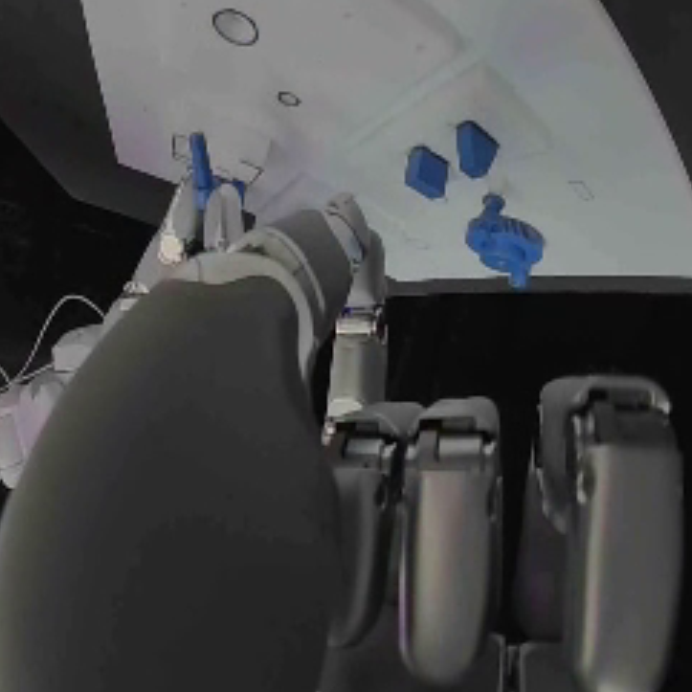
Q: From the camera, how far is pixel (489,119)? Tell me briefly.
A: Roughly 162 millimeters from the viewpoint.
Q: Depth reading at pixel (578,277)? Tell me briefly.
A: I'd estimate 305 millimeters.
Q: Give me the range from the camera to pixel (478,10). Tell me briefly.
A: That's 118 millimeters.
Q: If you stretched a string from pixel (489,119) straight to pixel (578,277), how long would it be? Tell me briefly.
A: About 199 millimeters, straight-line.
